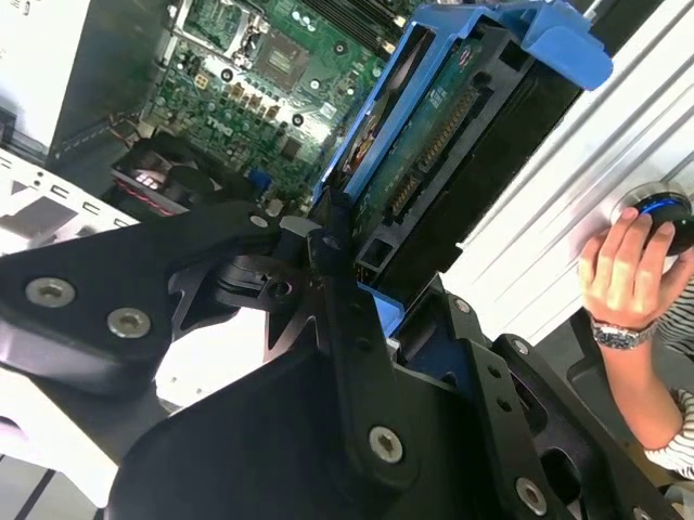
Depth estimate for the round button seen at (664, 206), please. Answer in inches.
I'd estimate 16.6 inches.
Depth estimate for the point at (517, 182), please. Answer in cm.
The camera is 45.2 centimeters from the point at (517, 182).
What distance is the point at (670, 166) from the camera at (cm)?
About 43.5 centimeters from the camera.
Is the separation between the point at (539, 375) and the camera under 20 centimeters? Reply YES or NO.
YES
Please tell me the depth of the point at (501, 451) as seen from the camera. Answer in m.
0.072 meters.
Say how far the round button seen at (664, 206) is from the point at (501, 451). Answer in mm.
approx 463 millimeters
